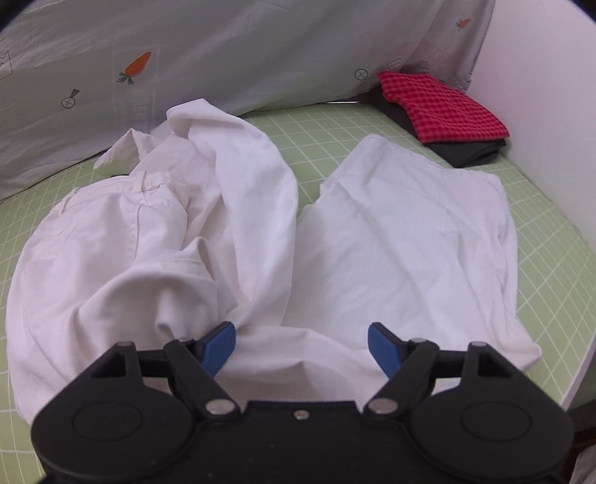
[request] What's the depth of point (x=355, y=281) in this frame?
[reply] It's 240 mm away.
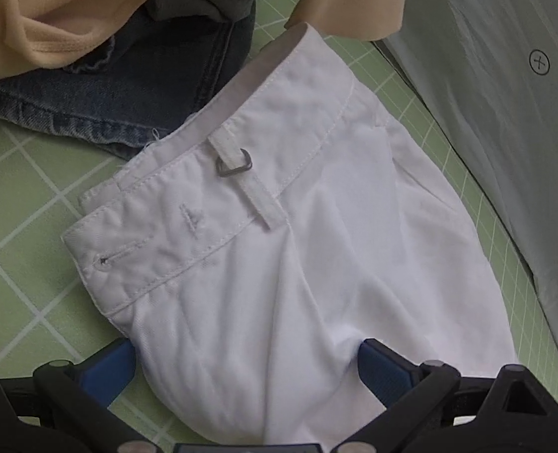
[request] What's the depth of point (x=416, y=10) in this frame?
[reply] It's 369 mm away.
